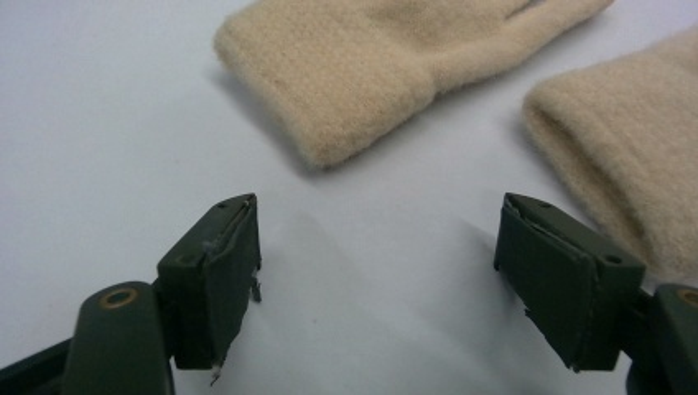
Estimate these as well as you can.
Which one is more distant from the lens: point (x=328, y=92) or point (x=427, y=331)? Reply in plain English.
Measured from the camera, the farther of point (x=328, y=92) and point (x=427, y=331) is point (x=328, y=92).
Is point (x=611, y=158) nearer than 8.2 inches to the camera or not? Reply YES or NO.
YES
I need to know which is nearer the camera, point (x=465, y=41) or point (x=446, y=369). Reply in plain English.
Comparing how far point (x=465, y=41) and point (x=446, y=369) are from the camera, the nearer is point (x=446, y=369).
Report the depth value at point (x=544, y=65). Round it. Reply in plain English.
Point (x=544, y=65) appears at a camera distance of 6 inches.
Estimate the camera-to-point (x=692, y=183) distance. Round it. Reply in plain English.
From where the picture was taken, point (x=692, y=183) is about 4 inches away.
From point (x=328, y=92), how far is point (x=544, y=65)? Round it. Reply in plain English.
A straight line from point (x=328, y=92) to point (x=544, y=65) would be 4 inches long.
